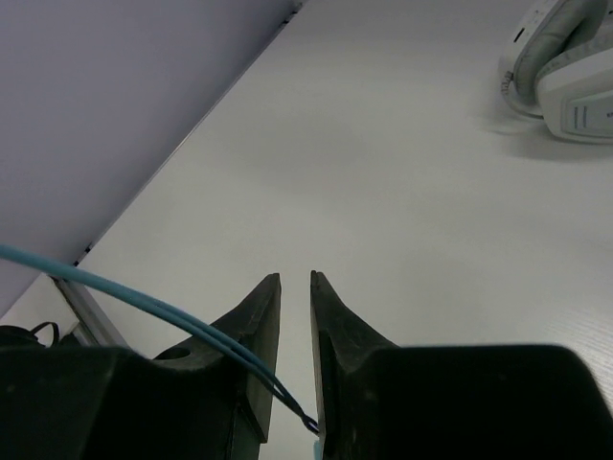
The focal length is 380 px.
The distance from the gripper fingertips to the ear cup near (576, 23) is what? It's 37.4 cm.
